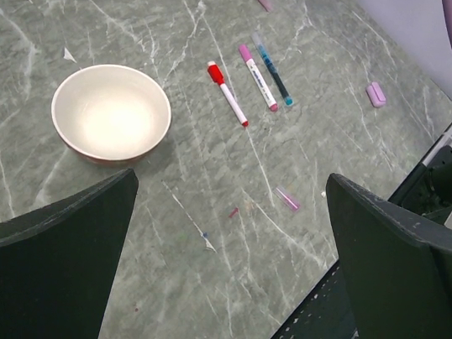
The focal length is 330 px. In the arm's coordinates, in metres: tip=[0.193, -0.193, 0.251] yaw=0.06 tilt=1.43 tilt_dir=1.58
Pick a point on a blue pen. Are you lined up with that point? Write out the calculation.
Blue pen: at (260, 48)
Where the gripper would land if lowered vertically: (157, 267)
Offset right in the picture ≈ 0.115 m
Offset up in the picture ≈ 0.352 m
Picture right, in the arm's axes = (cos(yaw), sin(yaw)) = (cos(0.06), sin(0.06)) = (0.998, 0.060)
Picture up, in the arm's axes = (-sin(yaw), cos(yaw)) = (-0.060, 0.998)
Move = offset right * picture right + offset up * picture up = 0.115 * (0.998, 0.060) + 0.352 * (-0.060, 0.998) = (0.094, 0.358) m
Goal = tip + move = (0.193, -0.193) + (0.094, 0.358) = (0.287, 0.165) m
Length of the move = sqrt(0.094^2 + 0.358^2) = 0.370 m
Lined up (within 0.02 m)? 0.370 >= 0.02, so no
